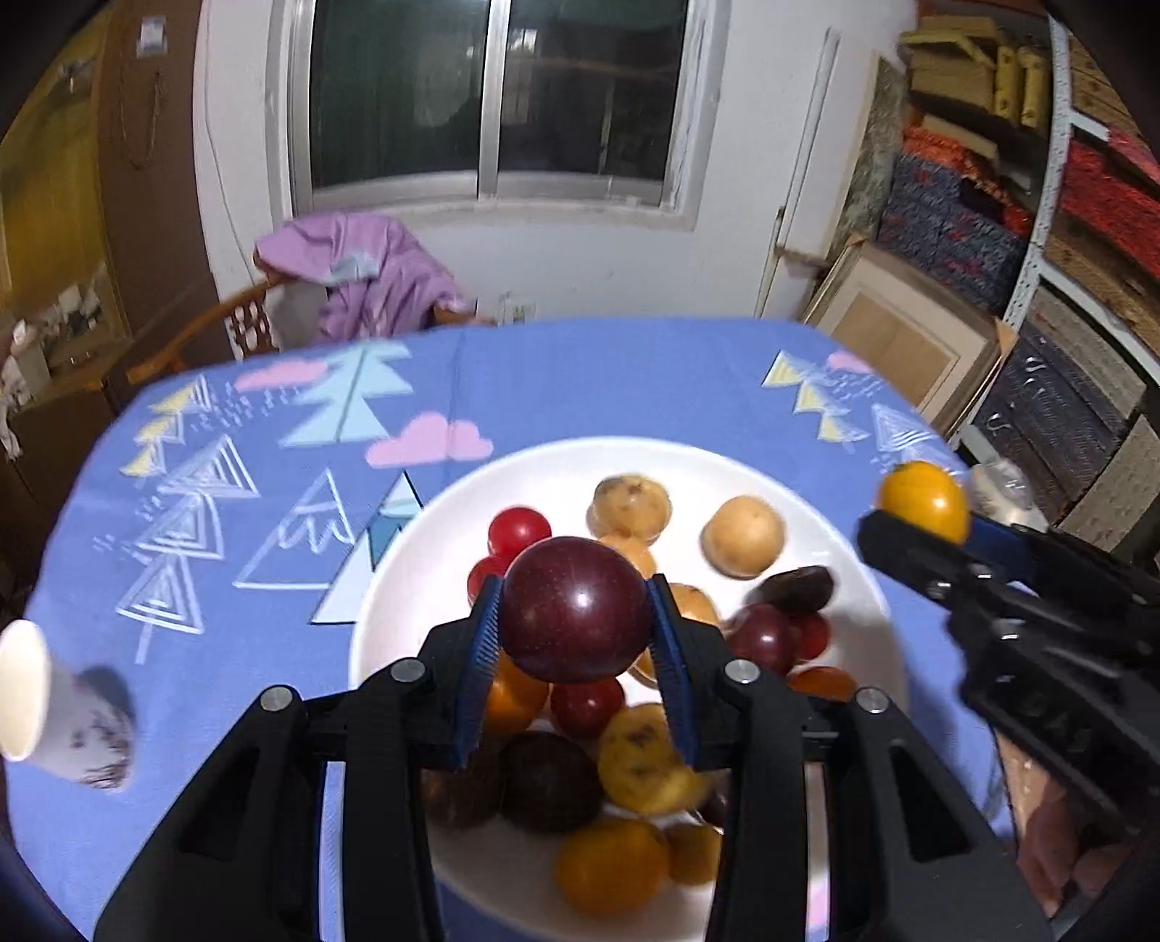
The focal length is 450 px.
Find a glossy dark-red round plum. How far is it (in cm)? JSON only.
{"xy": [573, 603], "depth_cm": 9.7}
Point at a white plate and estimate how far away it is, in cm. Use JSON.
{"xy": [578, 462], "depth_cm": 25.0}
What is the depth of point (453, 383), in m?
0.335
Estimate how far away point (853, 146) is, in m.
0.877
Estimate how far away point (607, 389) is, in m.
0.352
